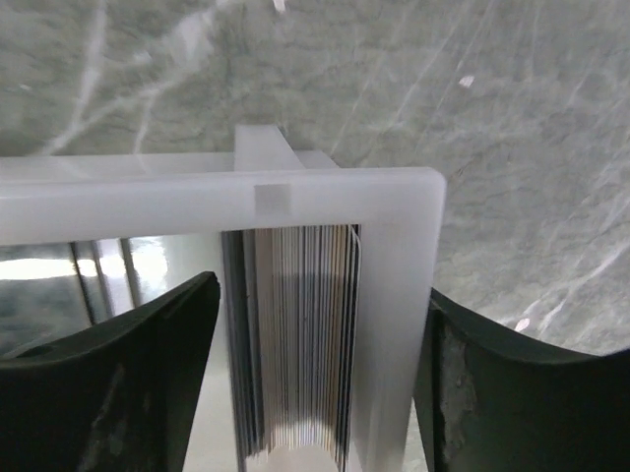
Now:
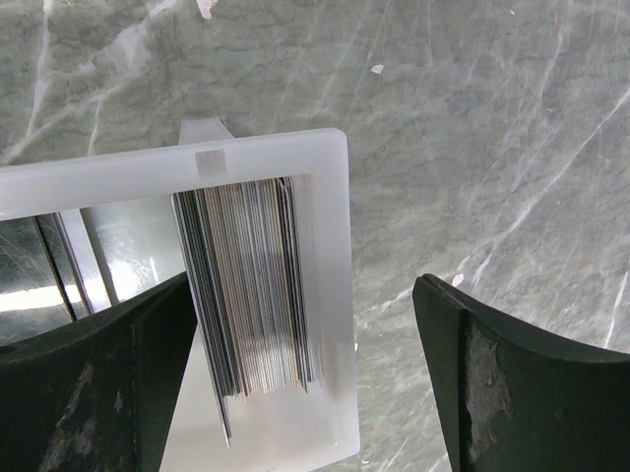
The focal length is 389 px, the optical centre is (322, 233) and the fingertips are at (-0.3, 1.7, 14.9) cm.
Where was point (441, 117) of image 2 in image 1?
[532, 142]
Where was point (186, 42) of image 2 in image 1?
[253, 36]
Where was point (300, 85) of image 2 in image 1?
[376, 93]
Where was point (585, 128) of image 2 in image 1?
out of view
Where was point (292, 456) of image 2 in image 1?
out of view
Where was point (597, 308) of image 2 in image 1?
out of view
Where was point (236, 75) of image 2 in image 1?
[305, 77]
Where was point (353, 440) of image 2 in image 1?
out of view
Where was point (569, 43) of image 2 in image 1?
out of view
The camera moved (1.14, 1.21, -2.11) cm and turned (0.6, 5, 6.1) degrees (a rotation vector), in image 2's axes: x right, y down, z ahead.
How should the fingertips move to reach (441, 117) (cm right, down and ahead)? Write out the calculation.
Same point in image 1: (532, 142)
Lens distortion: small
Corrected for the turn = (532, 142) rotated by (-0.6, -5, -6.1) degrees = (480, 131)
Shift in x = 480 - 441 = 39 px
Pixels from centre = 480 - 322 = 158 px
Depth = (focal length · move right - pixels from centre · move ahead) / shift = (389 · 1.14 - 158 · (-2.11)) / 39 = (443.46 - (-333.38)) / 39 = 776.84 / 39 = 19.9 cm
Right of the camera = (x - centre x) · depth / focal length = (441 - 322) · 19.9 / 389 = 6.1 cm
Down from the camera = (y - centre y) · depth / focal length = (117 - 233) · 19.9 / 389 = -5.9 cm
From the fingertips = (right, down, depth) - fingertips = (6.1, -5.9, 19.9) - (-0.3, 1.7, 14.9) = (6.4, -7.6, 5.0) cm
Would closing now pinch that exact spot? no
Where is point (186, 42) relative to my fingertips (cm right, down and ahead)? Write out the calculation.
Same point in image 1: (253, 36)
Lens distortion: small, but the point shifts too little to triangulate reliably
Depth ≈ 14.9 cm
Right of the camera = (x - centre x) · depth / focal length = (186 - 322) · 14.9 / 389 = -5.2 cm
Down from the camera = (y - centre y) · depth / focal length = (42 - 233) · 14.9 / 389 = -7.3 cm
From the fingertips = (right, down, depth) - fingertips = (-5.2, -7.3, 14.9) - (-0.3, 1.7, 14.9) = (-4.9, -9.0, 0.0) cm
Would closing now pinch that exact spot? no
